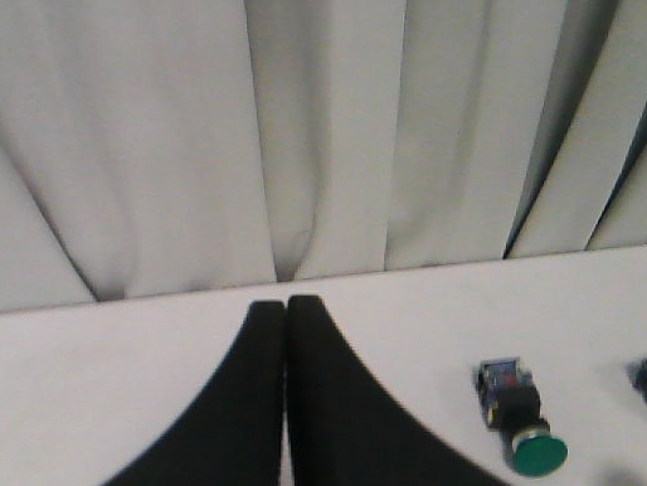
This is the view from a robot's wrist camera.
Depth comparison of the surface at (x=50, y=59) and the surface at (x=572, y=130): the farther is the surface at (x=572, y=130).
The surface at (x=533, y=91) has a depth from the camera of 47 cm.
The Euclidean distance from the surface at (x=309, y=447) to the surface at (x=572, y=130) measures 47 cm.
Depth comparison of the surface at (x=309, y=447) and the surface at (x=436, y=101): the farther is the surface at (x=436, y=101).
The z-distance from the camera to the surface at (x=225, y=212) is 50 cm.
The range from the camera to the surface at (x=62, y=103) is 41 cm.
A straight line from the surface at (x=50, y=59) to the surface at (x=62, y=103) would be 3 cm long.
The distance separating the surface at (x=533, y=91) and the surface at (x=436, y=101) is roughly 7 cm.
